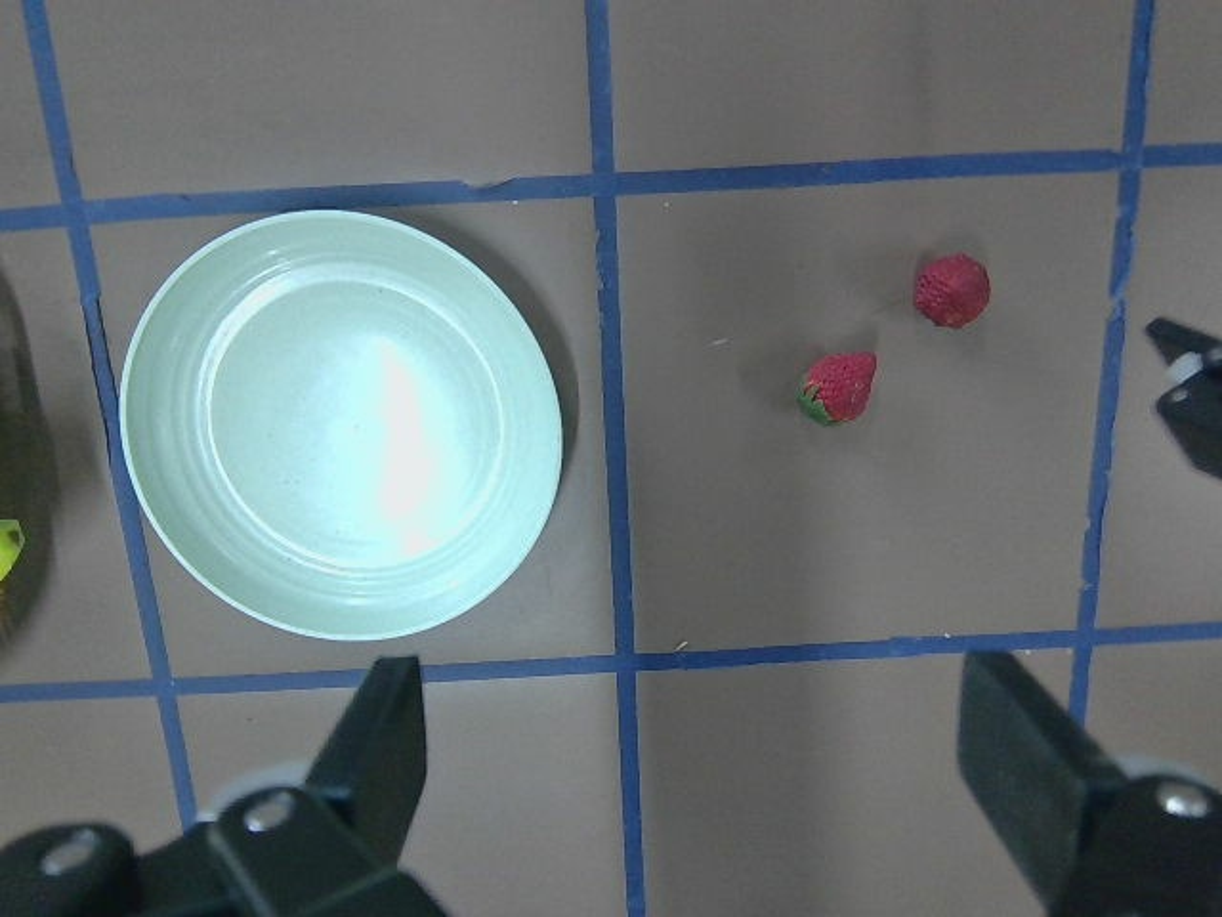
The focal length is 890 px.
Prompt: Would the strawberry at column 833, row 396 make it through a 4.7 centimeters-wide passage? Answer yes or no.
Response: Yes

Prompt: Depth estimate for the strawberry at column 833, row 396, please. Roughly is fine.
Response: The camera's distance to the strawberry at column 833, row 396 comes out to 40 centimeters.

